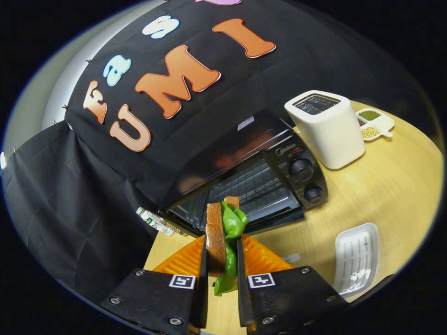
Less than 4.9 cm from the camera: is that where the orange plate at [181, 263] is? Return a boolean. False
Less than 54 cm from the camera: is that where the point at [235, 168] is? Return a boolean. True
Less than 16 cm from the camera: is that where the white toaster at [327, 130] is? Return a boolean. False
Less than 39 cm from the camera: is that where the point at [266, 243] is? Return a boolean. True
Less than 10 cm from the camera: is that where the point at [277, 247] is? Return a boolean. False
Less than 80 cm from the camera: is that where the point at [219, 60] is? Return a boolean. True
